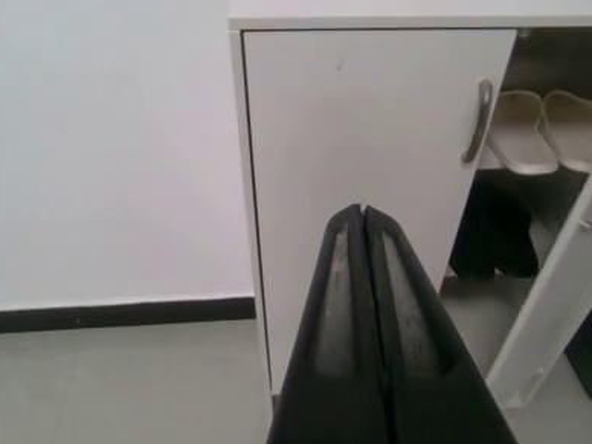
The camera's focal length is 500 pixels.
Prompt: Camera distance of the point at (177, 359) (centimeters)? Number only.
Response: 114.2

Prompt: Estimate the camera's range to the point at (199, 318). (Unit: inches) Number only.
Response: 47.2

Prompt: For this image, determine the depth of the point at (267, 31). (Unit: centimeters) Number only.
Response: 45.2

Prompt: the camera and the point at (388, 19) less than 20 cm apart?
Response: no

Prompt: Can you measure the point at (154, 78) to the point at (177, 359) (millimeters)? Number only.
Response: 636

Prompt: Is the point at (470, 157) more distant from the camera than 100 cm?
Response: no

